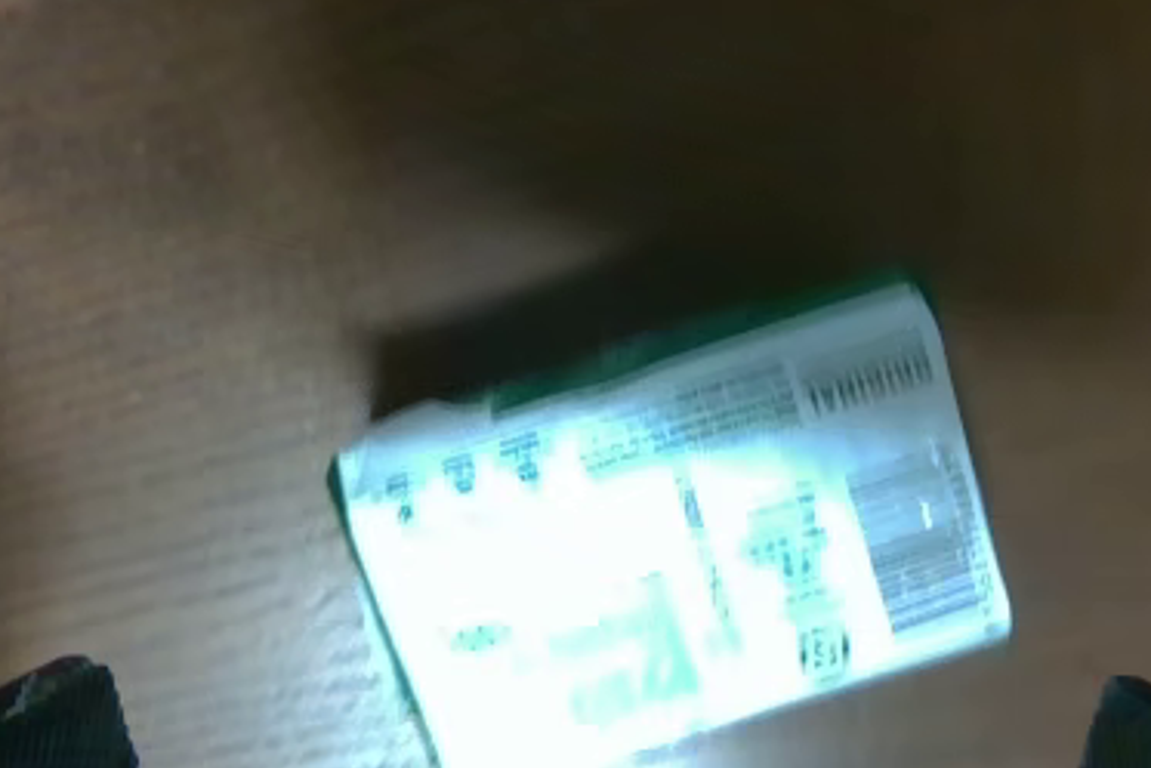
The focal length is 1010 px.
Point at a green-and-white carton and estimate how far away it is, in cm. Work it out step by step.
Pixel: (671, 535)
Endpoints: (386, 629), (970, 462)
Size in the image = √((970 - 386)² + (629 - 462)²) = 607 px
Real size ≈ 8.4 cm
Distance from the camera = focal length × real size / size in the image = 1010 × 8.4 / 607 = 14.0 cm
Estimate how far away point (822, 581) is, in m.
0.140
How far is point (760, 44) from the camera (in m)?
0.157
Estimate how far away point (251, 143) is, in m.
0.158
